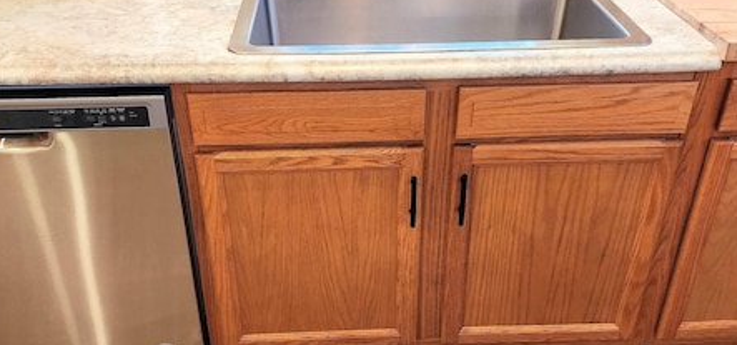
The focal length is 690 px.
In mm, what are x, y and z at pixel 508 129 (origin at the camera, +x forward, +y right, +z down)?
(1333, 269, -83)

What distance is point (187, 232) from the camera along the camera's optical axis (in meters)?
1.41

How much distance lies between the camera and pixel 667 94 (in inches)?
51.6

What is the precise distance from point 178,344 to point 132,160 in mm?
497

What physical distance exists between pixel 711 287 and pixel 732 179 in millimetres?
297

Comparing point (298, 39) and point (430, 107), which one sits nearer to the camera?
point (430, 107)

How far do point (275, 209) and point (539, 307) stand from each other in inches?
26.0

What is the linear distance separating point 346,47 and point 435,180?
33 centimetres

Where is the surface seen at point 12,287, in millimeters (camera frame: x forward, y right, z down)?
(1432, -744, 240)

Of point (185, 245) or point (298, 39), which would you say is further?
point (298, 39)

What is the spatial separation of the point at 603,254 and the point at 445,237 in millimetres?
354

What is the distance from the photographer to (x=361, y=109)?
50.6 inches

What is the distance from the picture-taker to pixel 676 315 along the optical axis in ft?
5.33

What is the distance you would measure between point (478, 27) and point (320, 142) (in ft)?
2.10

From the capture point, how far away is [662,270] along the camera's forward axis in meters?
1.56

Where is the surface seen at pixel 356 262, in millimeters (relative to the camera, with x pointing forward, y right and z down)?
(1489, -25, 194)

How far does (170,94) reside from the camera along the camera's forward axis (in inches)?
49.3

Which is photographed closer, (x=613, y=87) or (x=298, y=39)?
(x=613, y=87)

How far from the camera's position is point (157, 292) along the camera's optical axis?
148cm

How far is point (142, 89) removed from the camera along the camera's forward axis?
4.07ft

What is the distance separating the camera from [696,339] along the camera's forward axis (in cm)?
167
